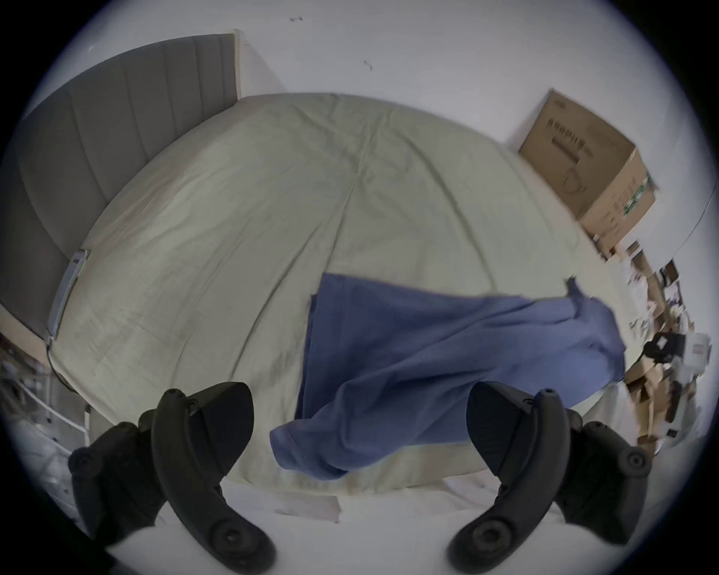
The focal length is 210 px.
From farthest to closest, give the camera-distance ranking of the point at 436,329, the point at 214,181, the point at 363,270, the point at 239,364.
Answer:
the point at 214,181, the point at 363,270, the point at 436,329, the point at 239,364

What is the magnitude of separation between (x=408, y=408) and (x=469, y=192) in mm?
386

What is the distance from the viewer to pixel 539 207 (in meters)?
0.433

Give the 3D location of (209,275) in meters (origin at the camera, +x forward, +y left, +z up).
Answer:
(0.180, 0.151, 0.013)

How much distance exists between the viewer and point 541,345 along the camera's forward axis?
0.639ft

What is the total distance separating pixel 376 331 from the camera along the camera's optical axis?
0.180m

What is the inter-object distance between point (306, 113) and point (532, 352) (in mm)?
720

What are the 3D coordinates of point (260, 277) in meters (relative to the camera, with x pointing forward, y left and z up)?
(0.189, 0.095, 0.011)

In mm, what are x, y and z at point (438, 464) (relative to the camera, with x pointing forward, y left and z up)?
(134, -68, -152)

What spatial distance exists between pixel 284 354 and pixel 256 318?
41mm

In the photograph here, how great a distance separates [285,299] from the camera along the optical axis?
18.2cm

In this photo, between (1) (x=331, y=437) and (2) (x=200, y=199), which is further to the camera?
(2) (x=200, y=199)

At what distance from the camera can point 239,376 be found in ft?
0.464

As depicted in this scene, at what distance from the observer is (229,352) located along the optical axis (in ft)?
0.491

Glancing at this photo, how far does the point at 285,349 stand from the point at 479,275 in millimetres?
235

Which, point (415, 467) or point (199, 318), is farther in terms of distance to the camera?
point (199, 318)

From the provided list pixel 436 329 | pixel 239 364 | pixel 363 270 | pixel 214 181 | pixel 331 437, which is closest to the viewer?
pixel 331 437

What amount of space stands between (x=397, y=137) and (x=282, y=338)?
0.510 meters

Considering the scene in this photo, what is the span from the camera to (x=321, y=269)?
20.4 cm

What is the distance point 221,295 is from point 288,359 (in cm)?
9.0

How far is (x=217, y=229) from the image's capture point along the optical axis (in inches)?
8.27

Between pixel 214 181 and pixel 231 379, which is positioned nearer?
pixel 231 379

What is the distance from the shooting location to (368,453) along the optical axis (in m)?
0.119
